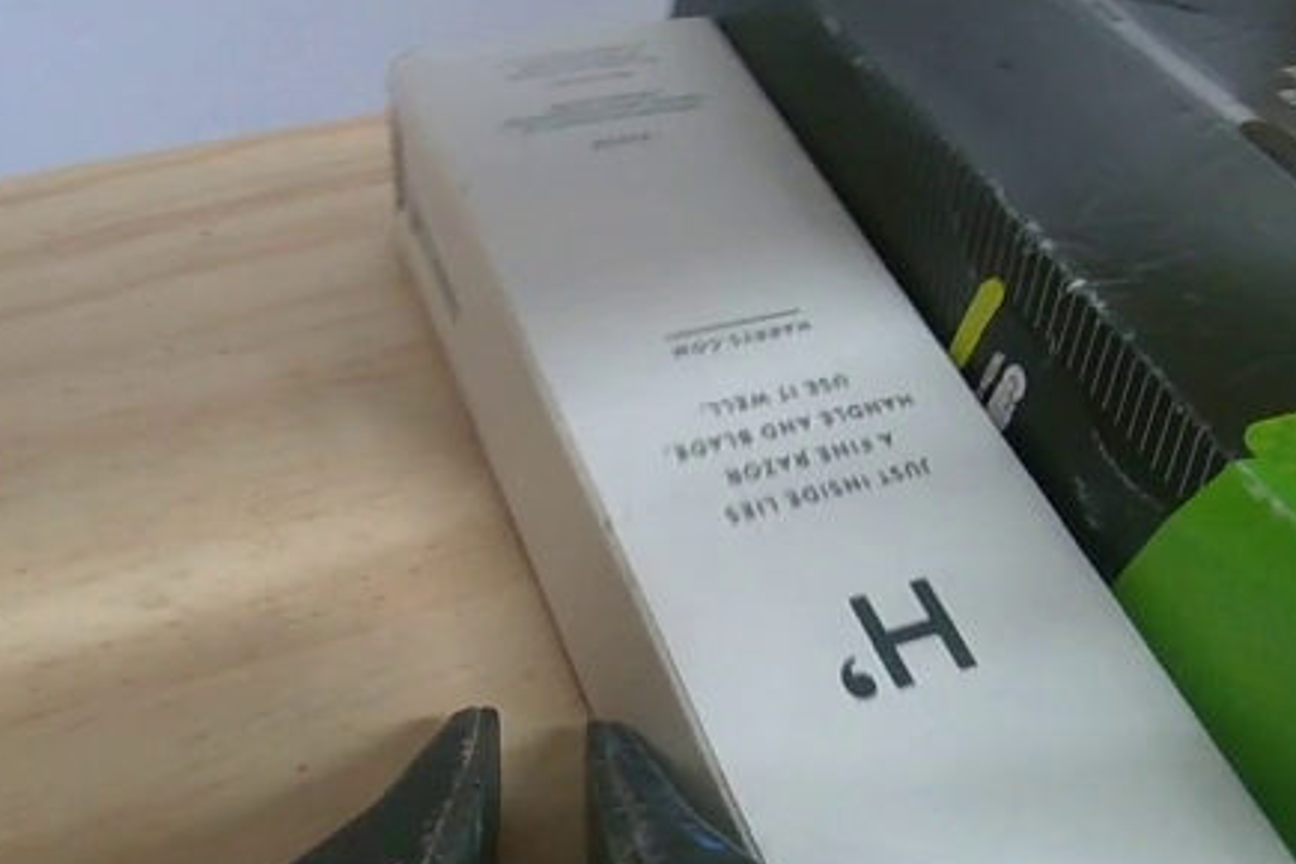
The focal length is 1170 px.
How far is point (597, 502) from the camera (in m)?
0.139
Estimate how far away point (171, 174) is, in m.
0.222
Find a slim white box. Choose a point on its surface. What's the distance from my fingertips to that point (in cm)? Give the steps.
Where the fingertips would meet: pixel (540, 745), depth ≈ 14.9 cm
Slim white box: pixel (802, 564), depth ≈ 13.6 cm
Forward = object depth − fingertip depth = 13.6 − 14.9 = -1.3 cm
Right of the fingertips ≈ 3.0 cm
Down from the fingertips ≈ -2.3 cm
Distance = √(forward² + right² + down²) = √((-1.3)² + 3.0² + (-2.3)²) = 4.0 cm
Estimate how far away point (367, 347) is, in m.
0.198
